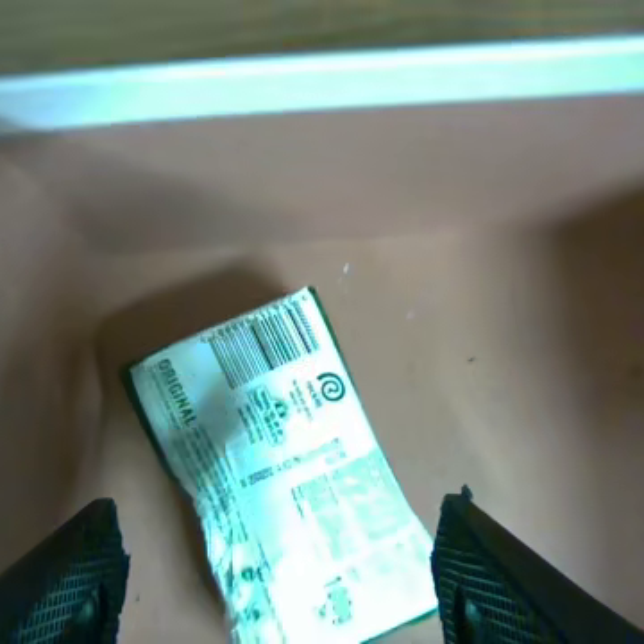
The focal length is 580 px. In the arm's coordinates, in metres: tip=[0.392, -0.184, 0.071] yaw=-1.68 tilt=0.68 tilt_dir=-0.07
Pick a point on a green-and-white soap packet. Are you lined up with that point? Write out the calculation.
Green-and-white soap packet: at (274, 467)
Where the gripper would land if it went straight down: (284, 503)
Gap right in the image ≈ -0.002 m
Gap up in the image ≈ 0.008 m
Image right, in the arm's axes = (cos(yaw), sin(yaw)) = (cos(-1.68), sin(-1.68)) = (-0.109, -0.994)
Image up, in the arm's axes = (-sin(yaw), cos(yaw)) = (0.994, -0.109)
Move = gap right × image right + gap up × image up = -0.002 × (-0.109, -0.994) + 0.008 × (0.994, -0.109) = (0.008, 0.001) m
New position = tip + move = (0.392, -0.184) + (0.008, 0.001) = (0.400, -0.183) m
Distance to move = √(0.008² + 0.001²) = 0.008 m
Lined up (within 0.02 m)? 0.008 < 0.02, so yes
